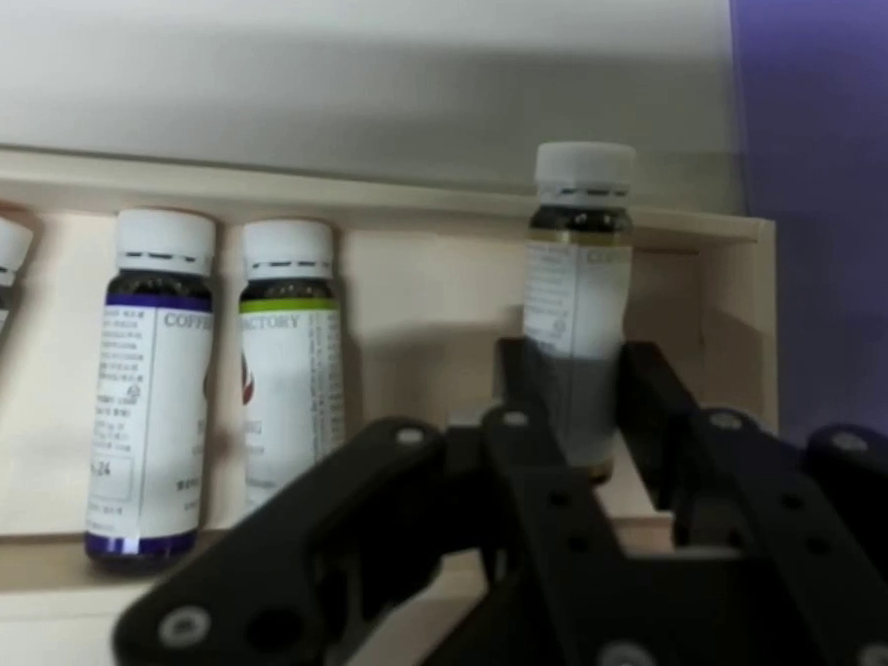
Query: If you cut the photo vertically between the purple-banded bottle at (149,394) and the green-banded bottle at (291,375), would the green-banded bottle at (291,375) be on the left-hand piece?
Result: no
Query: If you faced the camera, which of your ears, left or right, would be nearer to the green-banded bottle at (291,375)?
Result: right
